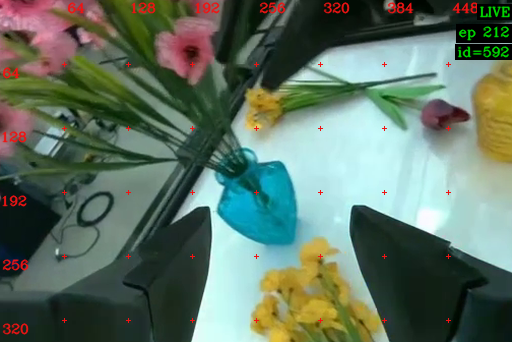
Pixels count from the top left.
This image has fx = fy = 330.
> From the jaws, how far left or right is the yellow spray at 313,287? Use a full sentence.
I need to move sideways to line up with the yellow spray at 313,287, and the move is 4.7 cm right.
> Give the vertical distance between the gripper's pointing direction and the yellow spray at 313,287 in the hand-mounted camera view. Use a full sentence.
In the wrist view, the vertical jog that puts the tool tip in line with the yellow spray at 313,287 is 14.6 cm down.
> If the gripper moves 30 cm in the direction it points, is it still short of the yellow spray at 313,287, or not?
No
